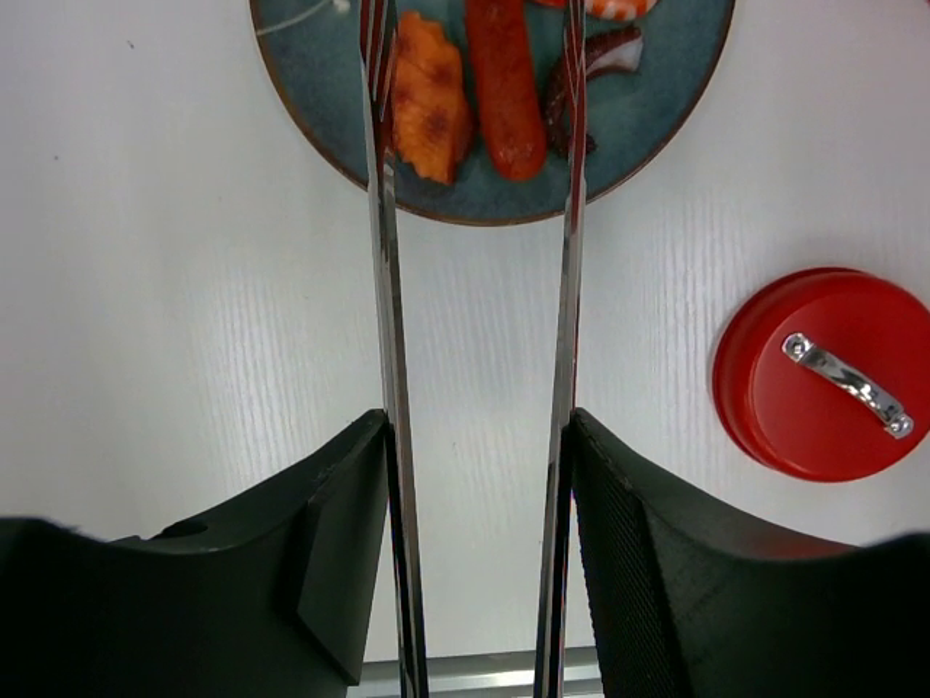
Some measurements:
How distant is the food at column 496, row 25 from the gripper fingertips, in cm?
Answer: Looks like 18.1 cm.
Does the dark blue-grey plate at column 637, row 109 lie on the left-hand or right-hand side of the gripper?
Answer: right
how far forward must the claw go to be level with the dark blue-grey plate
Report lengths in cm.
Answer: The dark blue-grey plate is 16.9 cm ahead.
